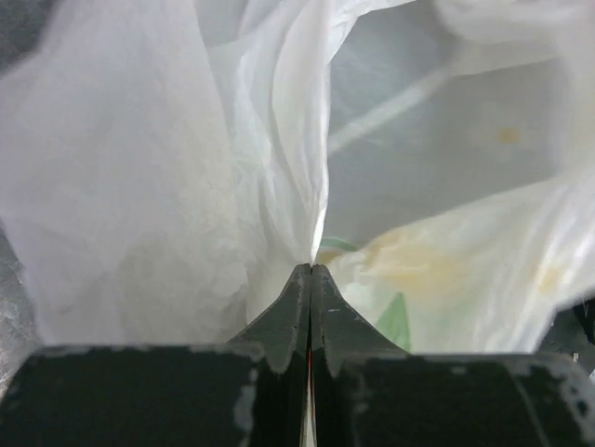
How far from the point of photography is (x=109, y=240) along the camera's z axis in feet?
0.535

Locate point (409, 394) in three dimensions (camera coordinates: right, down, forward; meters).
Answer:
(0.009, 0.013, 0.031)

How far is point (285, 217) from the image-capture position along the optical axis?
0.526ft

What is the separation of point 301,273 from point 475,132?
6.46 inches

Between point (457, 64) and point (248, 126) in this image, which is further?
point (457, 64)

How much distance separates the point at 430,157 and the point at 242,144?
4.60 inches

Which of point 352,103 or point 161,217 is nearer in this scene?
point 161,217

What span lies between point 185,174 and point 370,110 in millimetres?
110

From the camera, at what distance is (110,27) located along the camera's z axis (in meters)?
0.163

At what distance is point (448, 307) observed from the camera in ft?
0.650

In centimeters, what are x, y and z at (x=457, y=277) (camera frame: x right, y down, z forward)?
(8.2, 2.7, 20.1)

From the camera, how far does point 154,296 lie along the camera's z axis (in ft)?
0.545

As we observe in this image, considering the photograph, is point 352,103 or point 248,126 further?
point 352,103

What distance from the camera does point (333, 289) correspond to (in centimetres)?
11.7

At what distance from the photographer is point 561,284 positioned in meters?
0.211

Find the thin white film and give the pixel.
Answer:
(149,186)

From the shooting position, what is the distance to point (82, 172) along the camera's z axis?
159mm

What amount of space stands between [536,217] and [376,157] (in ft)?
0.299
